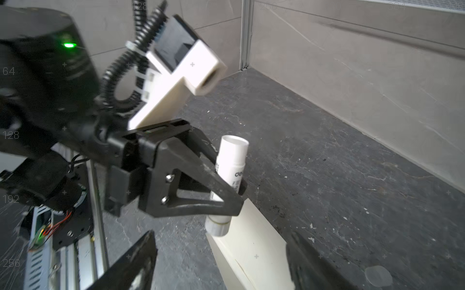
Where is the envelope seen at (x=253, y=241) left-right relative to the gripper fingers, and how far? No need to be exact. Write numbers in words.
right: seven centimetres
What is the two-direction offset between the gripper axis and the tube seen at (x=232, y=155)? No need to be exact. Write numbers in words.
right: one centimetre; up: two centimetres
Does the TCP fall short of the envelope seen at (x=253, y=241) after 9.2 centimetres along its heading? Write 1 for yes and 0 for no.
1
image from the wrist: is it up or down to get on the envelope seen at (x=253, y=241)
down
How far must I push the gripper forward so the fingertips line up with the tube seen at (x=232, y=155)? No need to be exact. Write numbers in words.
five centimetres
